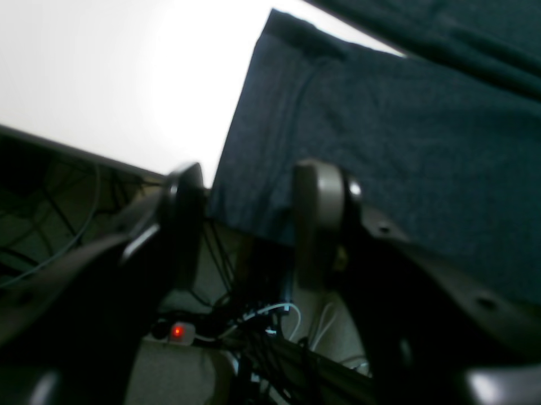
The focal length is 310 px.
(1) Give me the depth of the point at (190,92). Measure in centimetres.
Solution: 12.7 cm
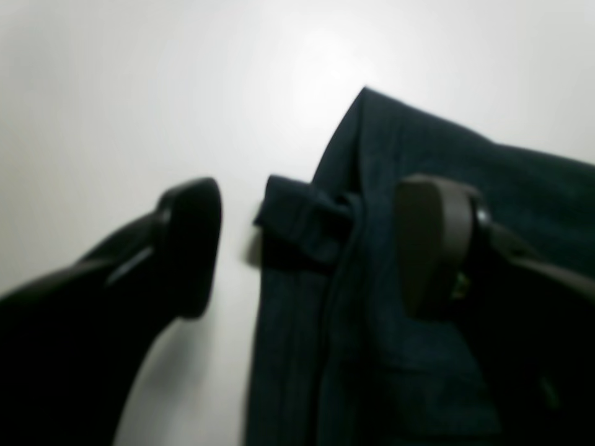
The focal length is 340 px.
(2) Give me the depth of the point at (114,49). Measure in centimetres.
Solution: 17.7 cm
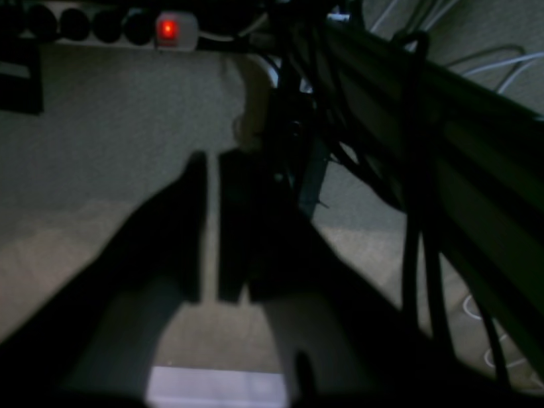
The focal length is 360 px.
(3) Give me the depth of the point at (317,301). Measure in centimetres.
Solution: 6.6 cm
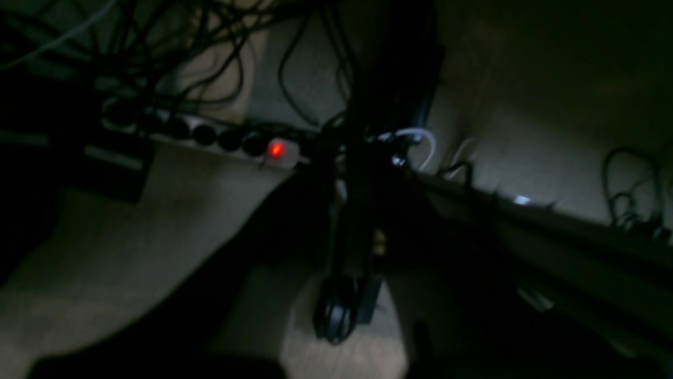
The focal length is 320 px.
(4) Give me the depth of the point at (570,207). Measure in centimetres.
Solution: 83.1 cm
